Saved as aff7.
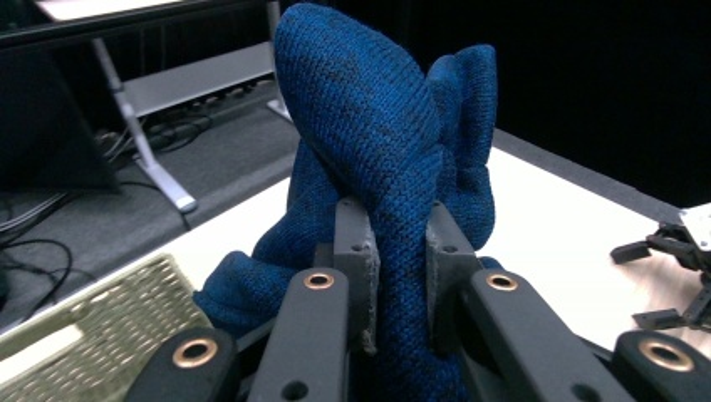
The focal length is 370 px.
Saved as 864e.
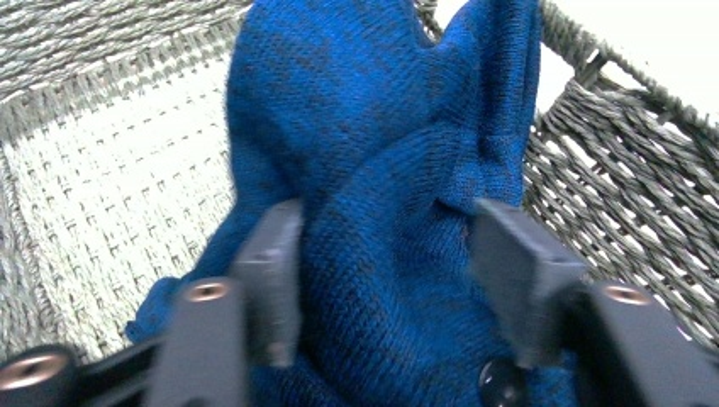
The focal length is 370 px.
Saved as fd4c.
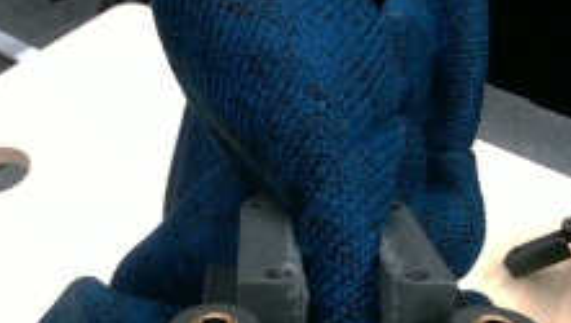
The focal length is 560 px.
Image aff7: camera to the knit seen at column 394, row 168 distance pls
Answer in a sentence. The distance from the camera to the knit seen at column 394, row 168 is 9 centimeters.
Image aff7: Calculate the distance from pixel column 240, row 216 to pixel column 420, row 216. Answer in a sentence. A straight line from pixel column 240, row 216 to pixel column 420, row 216 would be 47 centimeters long.
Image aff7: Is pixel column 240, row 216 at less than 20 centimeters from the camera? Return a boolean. false
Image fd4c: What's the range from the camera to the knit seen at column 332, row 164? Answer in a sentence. The knit seen at column 332, row 164 has a depth from the camera of 9 centimeters.
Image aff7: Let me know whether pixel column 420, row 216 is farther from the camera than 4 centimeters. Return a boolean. true
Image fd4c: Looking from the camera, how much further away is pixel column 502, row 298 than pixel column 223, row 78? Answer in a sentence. Along the depth axis, pixel column 502, row 298 lies beyond pixel column 223, row 78 by 28 centimeters.
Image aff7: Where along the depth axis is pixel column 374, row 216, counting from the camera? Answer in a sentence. By my estimate, pixel column 374, row 216 is 9 centimeters from the camera.
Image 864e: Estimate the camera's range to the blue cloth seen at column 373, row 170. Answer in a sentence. The distance between the lens and the blue cloth seen at column 373, row 170 is 11 centimeters.
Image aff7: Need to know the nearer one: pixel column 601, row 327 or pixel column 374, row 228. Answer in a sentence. Pixel column 601, row 327 and pixel column 374, row 228 differ in depth, and the closer of them is pixel column 374, row 228.
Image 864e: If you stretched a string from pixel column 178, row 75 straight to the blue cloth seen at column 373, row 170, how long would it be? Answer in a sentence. The 3D distance between pixel column 178, row 75 and the blue cloth seen at column 373, row 170 comes to 22 centimeters.
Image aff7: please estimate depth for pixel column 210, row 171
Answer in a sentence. Pixel column 210, row 171 is at a depth of 168 centimeters.
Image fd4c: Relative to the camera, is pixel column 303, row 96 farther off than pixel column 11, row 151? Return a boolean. false
